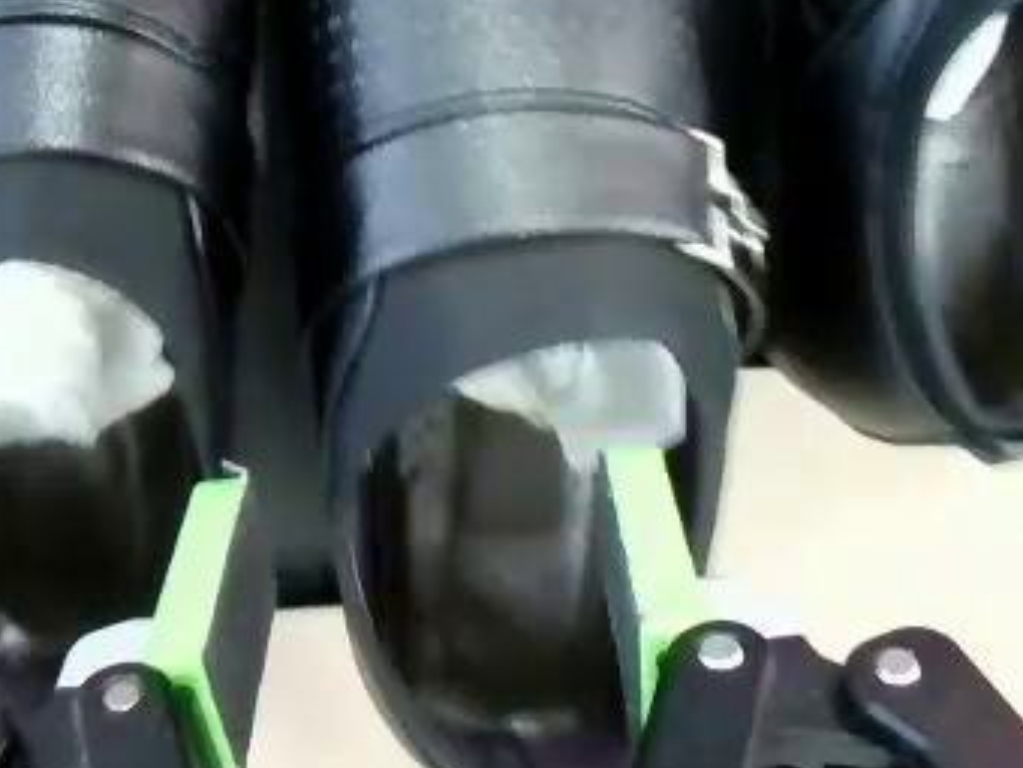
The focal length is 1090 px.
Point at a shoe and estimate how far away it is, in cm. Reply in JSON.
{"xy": [531, 245], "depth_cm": 15.5}
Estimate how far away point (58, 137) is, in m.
0.152
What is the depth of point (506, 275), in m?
0.155
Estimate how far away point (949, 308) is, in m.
0.232
